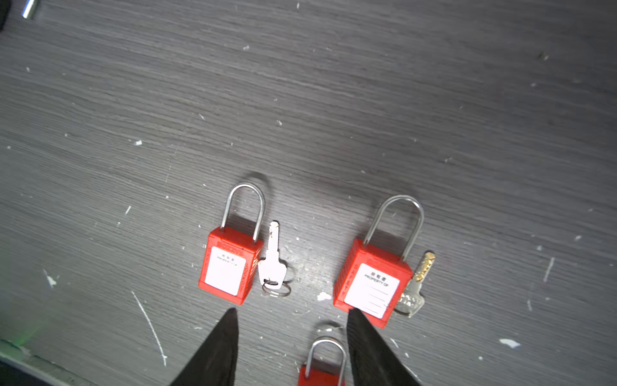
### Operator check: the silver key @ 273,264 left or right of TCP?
left

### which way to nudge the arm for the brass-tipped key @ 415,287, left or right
right

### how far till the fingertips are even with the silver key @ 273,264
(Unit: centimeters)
approximately 7.3 cm

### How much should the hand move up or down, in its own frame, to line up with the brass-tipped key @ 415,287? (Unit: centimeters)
4.3 cm down

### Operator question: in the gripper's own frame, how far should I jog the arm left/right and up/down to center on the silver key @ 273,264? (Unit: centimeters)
1.6 cm left; 4.0 cm down

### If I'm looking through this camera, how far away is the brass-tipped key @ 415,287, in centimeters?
approximately 16.1 cm

